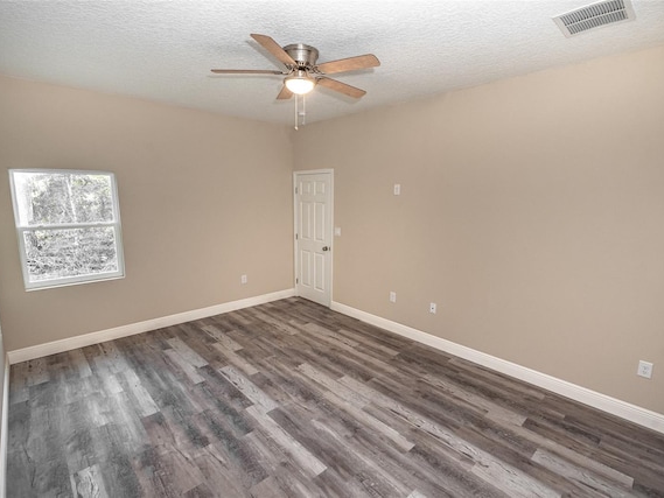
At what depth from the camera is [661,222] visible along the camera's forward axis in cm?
221

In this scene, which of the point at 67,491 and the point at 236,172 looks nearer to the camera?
the point at 67,491

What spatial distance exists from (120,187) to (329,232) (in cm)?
257

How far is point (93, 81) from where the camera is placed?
3.13 meters

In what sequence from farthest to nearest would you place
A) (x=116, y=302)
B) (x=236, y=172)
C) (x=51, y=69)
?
(x=236, y=172)
(x=116, y=302)
(x=51, y=69)

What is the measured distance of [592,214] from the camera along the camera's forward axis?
248 cm

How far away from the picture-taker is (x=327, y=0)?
1.79m

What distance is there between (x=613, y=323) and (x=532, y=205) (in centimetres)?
108

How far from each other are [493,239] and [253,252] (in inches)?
130

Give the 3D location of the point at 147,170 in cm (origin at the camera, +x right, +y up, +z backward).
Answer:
(-212, 90, -388)

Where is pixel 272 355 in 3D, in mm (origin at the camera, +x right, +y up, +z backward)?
(-622, -1117, -3497)

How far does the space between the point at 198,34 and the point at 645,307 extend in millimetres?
3631

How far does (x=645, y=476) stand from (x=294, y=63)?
132 inches

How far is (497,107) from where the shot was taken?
2924 mm

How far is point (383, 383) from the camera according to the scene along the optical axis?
2977 millimetres

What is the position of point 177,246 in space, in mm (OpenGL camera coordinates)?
(-1931, 31, -4211)

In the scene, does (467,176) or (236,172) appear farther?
(236,172)

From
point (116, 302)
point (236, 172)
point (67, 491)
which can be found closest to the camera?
point (67, 491)

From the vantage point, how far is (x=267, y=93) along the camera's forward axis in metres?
3.42

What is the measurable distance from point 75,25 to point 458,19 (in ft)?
7.68

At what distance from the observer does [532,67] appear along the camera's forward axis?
2583 mm

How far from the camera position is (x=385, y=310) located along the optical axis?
415cm

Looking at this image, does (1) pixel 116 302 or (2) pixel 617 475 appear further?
(1) pixel 116 302
